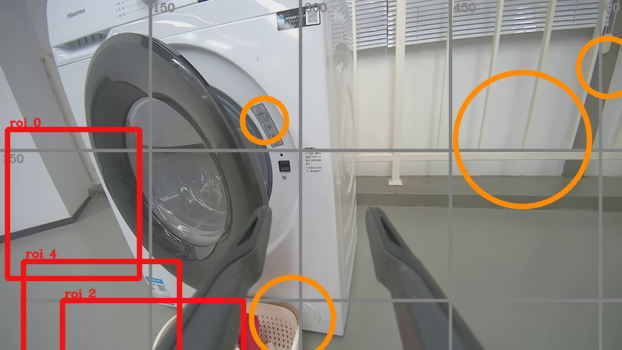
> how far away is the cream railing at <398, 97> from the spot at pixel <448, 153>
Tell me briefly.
About 0.379 m.
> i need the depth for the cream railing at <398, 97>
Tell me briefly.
Close to 1.049 m.
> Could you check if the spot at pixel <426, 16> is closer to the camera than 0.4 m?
No.
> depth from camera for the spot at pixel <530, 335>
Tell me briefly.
Approximately 0.512 m.
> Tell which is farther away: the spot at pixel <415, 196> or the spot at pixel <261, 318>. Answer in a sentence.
I'd go with the spot at pixel <415, 196>.
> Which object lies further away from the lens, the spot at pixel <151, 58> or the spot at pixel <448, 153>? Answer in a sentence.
The spot at pixel <448, 153>, it's more distant.
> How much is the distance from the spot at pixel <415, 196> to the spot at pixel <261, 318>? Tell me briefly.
Somewhere around 0.875 m.
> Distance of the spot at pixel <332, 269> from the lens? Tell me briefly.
Estimated at 0.486 m.
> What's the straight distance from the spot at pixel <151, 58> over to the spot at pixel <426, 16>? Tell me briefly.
About 1.088 m, straight-line.
